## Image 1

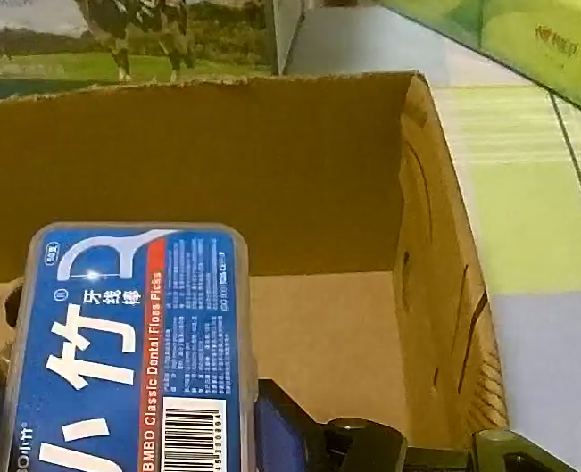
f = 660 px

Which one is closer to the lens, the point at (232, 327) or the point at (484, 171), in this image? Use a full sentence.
Comparing the point at (232, 327) with the point at (484, 171), the nearer to the camera is the point at (232, 327).
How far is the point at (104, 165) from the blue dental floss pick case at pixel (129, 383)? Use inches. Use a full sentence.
Measured point to point, the point at (104, 165) and the blue dental floss pick case at pixel (129, 383) are 7.1in apart.
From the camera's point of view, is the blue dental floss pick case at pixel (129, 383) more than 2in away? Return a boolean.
true
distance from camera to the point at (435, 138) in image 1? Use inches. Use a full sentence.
The z-distance from the camera to the point at (435, 138) in image 1 is 9.0in.
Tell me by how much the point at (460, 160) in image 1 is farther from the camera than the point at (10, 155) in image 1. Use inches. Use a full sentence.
The point at (460, 160) in image 1 sits deeper in the scene than the point at (10, 155) in image 1, by 5.1in.
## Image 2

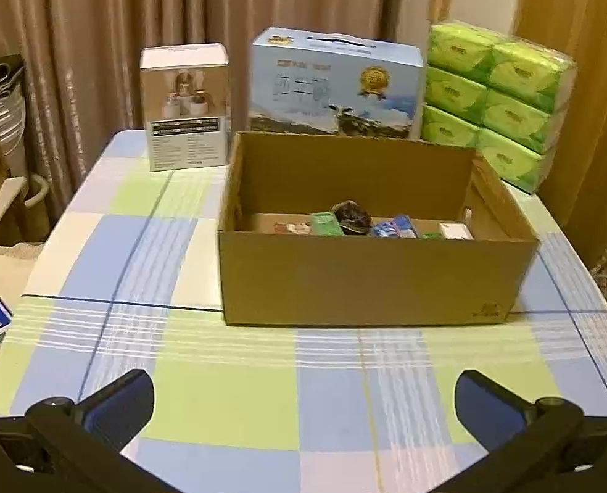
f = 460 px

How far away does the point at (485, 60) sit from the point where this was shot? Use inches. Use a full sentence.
The z-distance from the camera to the point at (485, 60) is 27.7in.
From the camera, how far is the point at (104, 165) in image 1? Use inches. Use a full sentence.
The range from the camera to the point at (104, 165) in image 1 is 11.2in.
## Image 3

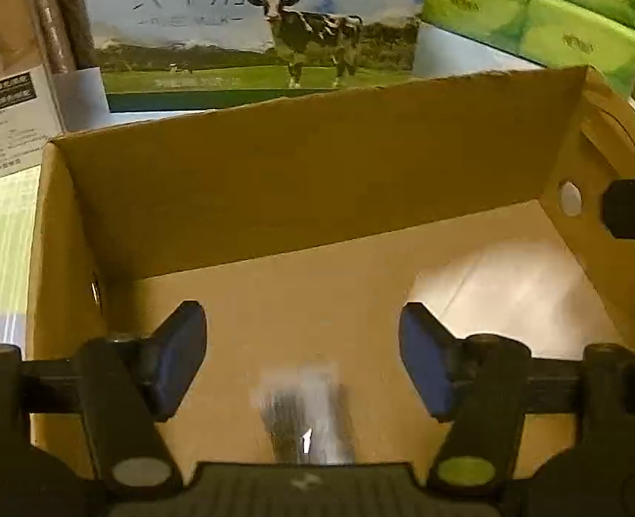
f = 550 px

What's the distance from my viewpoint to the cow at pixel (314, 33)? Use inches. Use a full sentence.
Along the camera's viewing axis, the cow at pixel (314, 33) is 16.2in out.
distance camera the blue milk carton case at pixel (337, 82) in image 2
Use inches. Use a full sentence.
The camera's distance to the blue milk carton case at pixel (337, 82) in image 2 comes out to 27.4in.
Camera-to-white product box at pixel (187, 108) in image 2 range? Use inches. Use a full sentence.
Seen from the camera, the white product box at pixel (187, 108) in image 2 lies at a depth of 26.6in.
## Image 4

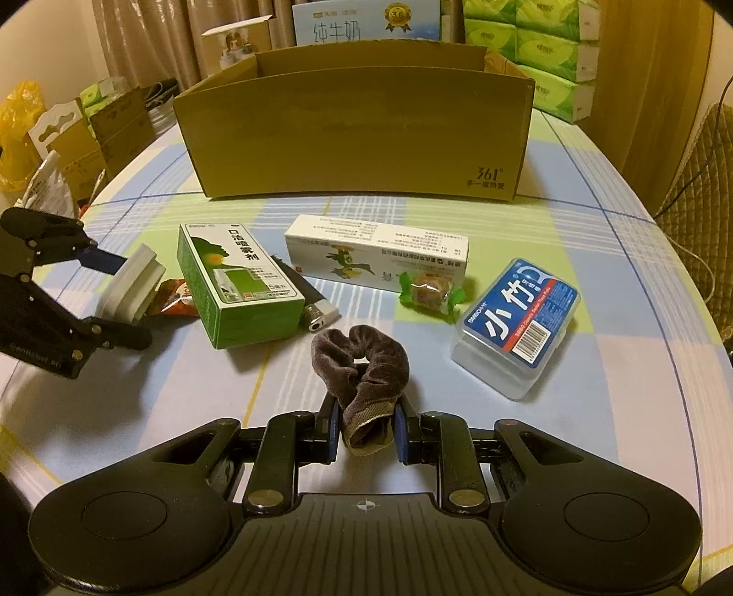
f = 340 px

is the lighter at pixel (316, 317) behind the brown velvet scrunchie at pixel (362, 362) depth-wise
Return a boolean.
true
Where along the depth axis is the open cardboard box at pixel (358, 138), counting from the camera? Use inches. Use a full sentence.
From the lens, the open cardboard box at pixel (358, 138) is about 10.7in away.
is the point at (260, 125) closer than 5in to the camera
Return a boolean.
false
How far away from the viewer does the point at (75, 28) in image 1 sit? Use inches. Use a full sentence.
The point at (75, 28) in image 1 lies at roughly 15.9in from the camera.
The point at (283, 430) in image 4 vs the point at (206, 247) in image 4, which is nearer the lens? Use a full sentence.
Between the point at (283, 430) in image 4 and the point at (206, 247) in image 4, the one that comes first in depth is the point at (283, 430) in image 4.
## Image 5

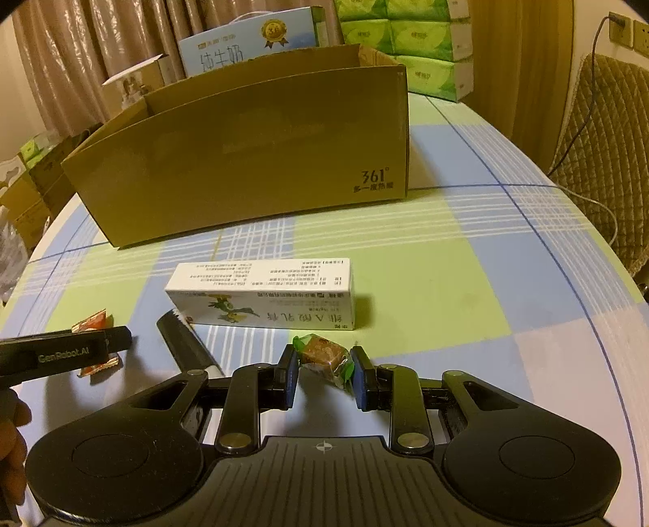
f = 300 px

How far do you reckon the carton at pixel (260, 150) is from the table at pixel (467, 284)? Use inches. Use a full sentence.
Measured in 3D, the distance from the carton at pixel (260, 150) to the table at pixel (467, 284) is 7.5in.
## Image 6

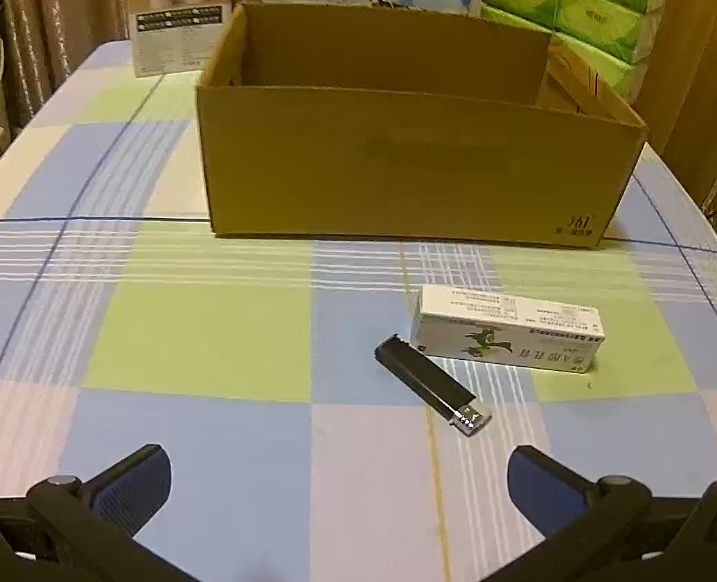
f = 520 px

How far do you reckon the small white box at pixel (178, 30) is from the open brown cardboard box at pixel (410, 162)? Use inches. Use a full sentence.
Going straight from the small white box at pixel (178, 30) to the open brown cardboard box at pixel (410, 162) covers 16.2in.
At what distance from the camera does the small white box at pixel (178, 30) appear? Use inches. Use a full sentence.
The picture puts the small white box at pixel (178, 30) at a depth of 22.2in.
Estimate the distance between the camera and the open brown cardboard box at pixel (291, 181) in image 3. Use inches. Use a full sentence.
The scene depth at the open brown cardboard box at pixel (291, 181) in image 3 is 12.5in.
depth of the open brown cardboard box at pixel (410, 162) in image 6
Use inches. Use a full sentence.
The open brown cardboard box at pixel (410, 162) in image 6 sits 14.0in from the camera.
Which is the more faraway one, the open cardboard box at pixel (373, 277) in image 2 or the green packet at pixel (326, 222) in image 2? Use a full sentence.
Between the open cardboard box at pixel (373, 277) in image 2 and the green packet at pixel (326, 222) in image 2, the one lying at greater depth is the green packet.
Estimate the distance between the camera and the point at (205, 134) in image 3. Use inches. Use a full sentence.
The point at (205, 134) in image 3 has a depth from the camera of 10.8in.
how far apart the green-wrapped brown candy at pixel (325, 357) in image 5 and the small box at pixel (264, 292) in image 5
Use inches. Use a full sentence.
Measured in 3D, the distance from the green-wrapped brown candy at pixel (325, 357) in image 5 to the small box at pixel (264, 292) in image 5 is 2.6in.
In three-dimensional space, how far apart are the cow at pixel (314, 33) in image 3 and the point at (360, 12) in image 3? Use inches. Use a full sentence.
Measured point to point, the cow at pixel (314, 33) in image 3 and the point at (360, 12) in image 3 are 1.6in apart.
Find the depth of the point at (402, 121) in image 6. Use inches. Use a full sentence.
Looking through the camera, the point at (402, 121) in image 6 is about 13.0in away.
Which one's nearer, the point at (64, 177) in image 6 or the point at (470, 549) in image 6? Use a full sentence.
From the camera's viewpoint, the closer of the point at (64, 177) in image 6 and the point at (470, 549) in image 6 is the point at (470, 549) in image 6.
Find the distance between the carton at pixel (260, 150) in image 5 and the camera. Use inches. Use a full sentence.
Relative to the camera, the carton at pixel (260, 150) in image 5 sits at a depth of 8.9in.
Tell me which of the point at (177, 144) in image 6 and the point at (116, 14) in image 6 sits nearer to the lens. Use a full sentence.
Between the point at (177, 144) in image 6 and the point at (116, 14) in image 6, the one that comes first in depth is the point at (177, 144) in image 6.
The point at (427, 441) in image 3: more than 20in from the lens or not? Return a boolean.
false
